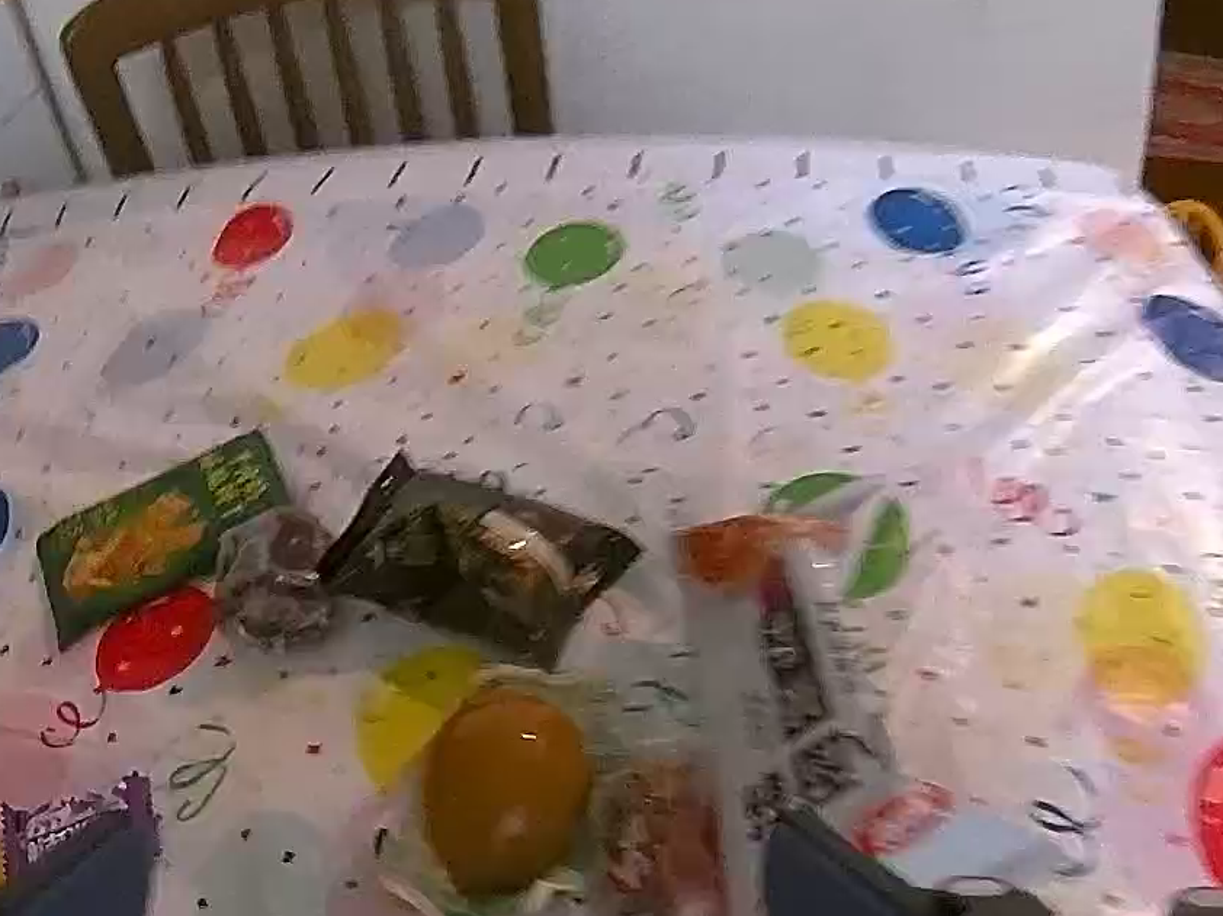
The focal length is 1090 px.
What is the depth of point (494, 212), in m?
0.456
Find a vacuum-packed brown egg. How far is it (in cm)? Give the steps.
Pixel: (504, 793)
Edge pixels: (506, 691), (506, 893)
Size in the image = 893 − 691 = 202 px
True size ≈ 4.6 cm
Distance = focal length × true size / size in the image = 1090 × 4.6 / 202 = 24.8 cm
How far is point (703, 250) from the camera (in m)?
0.407
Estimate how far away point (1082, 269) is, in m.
0.361
